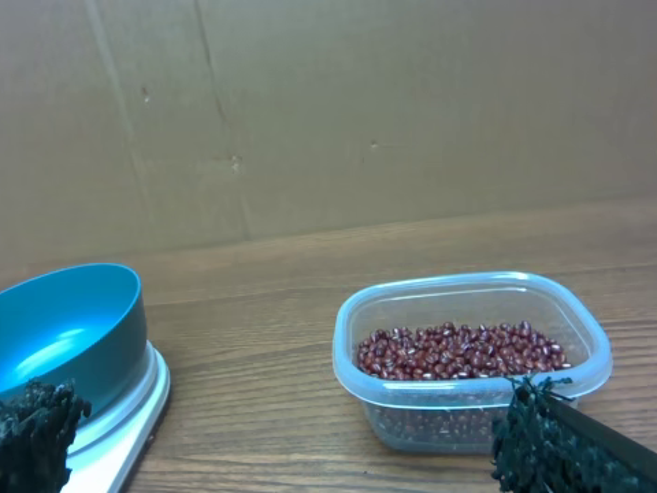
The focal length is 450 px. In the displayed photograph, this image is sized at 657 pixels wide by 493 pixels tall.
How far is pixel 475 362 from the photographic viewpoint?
0.294m

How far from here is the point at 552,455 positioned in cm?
8.3

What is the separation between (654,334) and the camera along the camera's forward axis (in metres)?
0.367

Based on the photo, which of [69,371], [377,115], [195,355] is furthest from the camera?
[377,115]

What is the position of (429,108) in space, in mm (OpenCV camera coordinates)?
(125, -173, 569)

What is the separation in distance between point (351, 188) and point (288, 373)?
0.307 metres

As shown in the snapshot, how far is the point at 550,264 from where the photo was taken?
0.477 metres

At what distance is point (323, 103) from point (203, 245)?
27.5cm

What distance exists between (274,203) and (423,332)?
13.88 inches

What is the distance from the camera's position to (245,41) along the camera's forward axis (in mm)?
545

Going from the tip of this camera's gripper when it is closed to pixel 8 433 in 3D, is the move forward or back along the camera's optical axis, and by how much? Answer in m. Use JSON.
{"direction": "back", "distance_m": 0.026}

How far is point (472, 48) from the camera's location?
53.8 centimetres

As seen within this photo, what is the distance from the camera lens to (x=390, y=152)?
1.950 ft

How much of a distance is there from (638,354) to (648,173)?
340 mm

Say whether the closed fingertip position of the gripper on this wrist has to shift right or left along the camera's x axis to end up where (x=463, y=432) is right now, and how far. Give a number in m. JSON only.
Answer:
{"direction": "right", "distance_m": 0.087}

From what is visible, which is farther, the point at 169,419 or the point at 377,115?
the point at 377,115

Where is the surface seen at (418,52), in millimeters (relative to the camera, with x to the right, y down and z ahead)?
(107, -233, 542)

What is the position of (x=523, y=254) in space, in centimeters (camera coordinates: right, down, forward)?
(21.3, 0.8, 50.5)

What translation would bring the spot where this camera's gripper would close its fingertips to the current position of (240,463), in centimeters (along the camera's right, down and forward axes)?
(-5.4, 11.8, 21.2)

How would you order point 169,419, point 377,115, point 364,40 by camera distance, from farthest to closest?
point 377,115
point 364,40
point 169,419

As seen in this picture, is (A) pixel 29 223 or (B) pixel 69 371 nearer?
(B) pixel 69 371

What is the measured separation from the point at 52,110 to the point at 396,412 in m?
0.608

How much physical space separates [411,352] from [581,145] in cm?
42.3

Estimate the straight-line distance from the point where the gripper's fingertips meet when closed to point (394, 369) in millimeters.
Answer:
213

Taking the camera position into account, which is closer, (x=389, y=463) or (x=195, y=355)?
(x=389, y=463)

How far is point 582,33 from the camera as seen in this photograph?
0.526 m

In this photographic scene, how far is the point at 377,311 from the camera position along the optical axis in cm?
34.6
